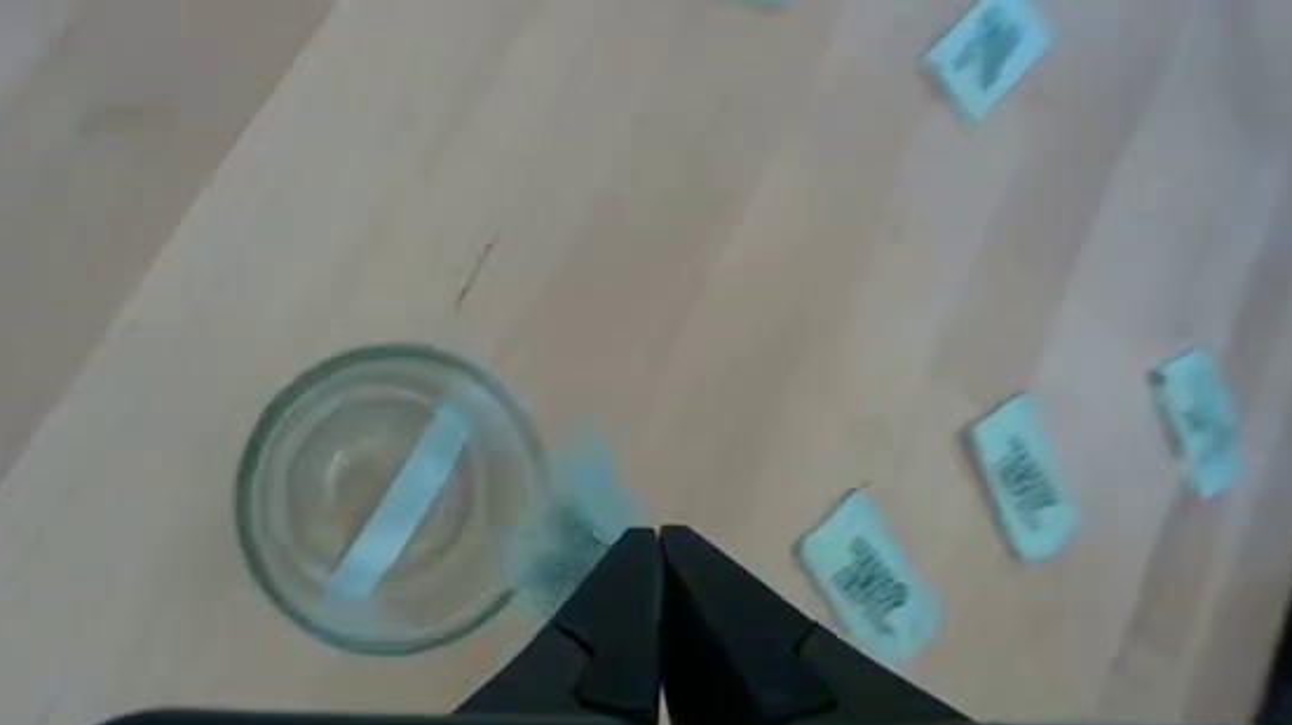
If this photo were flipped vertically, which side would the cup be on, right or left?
left
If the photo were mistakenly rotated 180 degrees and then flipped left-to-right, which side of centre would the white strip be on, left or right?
left
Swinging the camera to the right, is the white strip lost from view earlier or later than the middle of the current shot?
earlier
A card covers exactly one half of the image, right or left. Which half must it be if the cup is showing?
right
